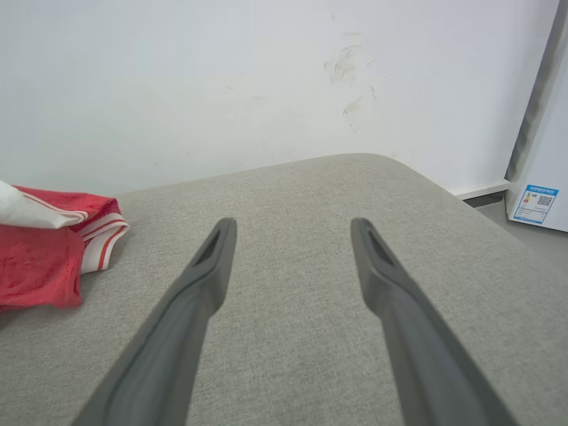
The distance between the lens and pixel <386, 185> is 37.6 centimeters.
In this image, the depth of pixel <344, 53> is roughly 57.3 centimeters.
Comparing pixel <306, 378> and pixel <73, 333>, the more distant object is pixel <73, 333>.
